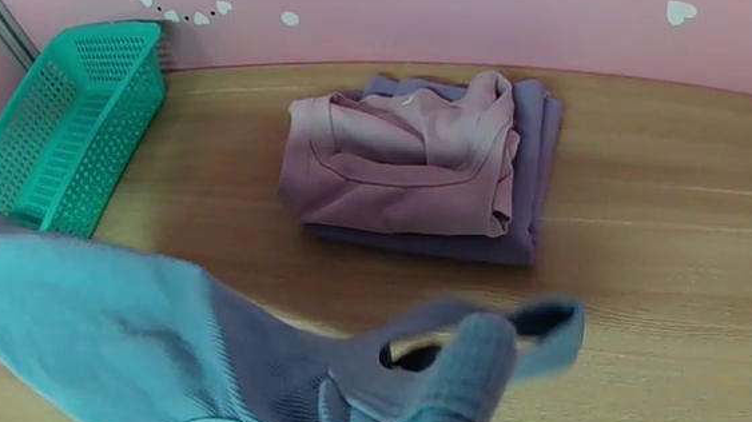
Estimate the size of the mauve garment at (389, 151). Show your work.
Physical size ~ 21.8 cm
Opposite edges: (285, 148), (514, 156)
Apparent size = sqrt((514 - 285)**2 + (156 - 148)**2) = 229 px
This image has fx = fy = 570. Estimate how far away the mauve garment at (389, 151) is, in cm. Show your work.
Depth = focal length * physical size / apparent size = 570 * 21.8 / 229 = 54.3 cm
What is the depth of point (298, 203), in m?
0.519
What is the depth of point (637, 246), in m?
0.523
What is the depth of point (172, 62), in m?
0.702
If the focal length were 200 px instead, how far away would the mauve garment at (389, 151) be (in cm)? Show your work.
Depth = focal length * physical size / apparent size = 200 * 21.8 / 229 = 19.0 cm
